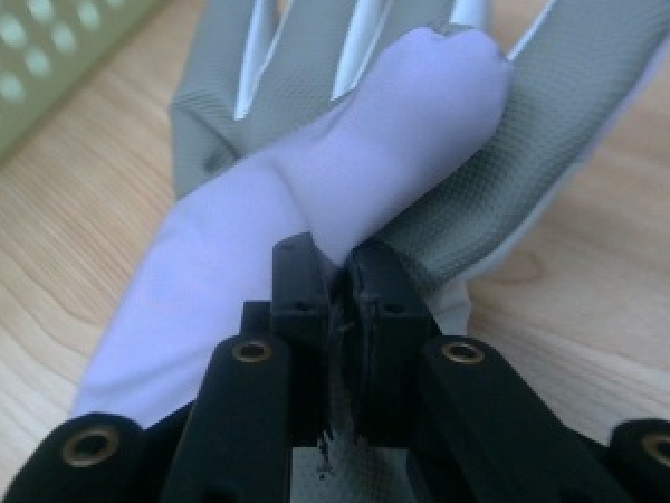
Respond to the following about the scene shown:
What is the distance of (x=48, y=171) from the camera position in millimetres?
187

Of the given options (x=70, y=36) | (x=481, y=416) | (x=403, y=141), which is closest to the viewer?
(x=481, y=416)

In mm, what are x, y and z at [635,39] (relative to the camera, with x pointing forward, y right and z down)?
(91, 52, -37)

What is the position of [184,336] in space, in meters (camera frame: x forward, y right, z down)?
(0.096, -0.031, 0.017)

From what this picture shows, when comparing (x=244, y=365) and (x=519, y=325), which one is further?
(x=519, y=325)

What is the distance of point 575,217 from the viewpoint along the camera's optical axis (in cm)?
15.4

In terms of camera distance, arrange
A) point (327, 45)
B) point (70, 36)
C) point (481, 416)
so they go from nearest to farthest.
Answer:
point (481, 416) < point (327, 45) < point (70, 36)

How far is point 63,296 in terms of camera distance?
0.162m

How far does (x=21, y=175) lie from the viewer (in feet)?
0.615

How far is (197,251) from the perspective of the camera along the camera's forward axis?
10.4 centimetres

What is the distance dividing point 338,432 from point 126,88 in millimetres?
181

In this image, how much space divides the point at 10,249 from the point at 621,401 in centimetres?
20.4

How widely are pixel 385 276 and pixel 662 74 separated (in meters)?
0.145

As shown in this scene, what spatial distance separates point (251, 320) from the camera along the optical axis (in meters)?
0.082

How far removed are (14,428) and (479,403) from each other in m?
0.150

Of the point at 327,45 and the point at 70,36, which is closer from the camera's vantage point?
the point at 327,45

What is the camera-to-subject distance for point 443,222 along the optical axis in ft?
0.335

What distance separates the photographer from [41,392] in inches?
5.81

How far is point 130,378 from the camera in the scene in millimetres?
96

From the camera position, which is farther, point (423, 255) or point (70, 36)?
point (70, 36)

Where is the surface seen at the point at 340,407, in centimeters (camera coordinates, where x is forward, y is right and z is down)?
(8.5, 0.1, 2.7)

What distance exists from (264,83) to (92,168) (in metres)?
0.090
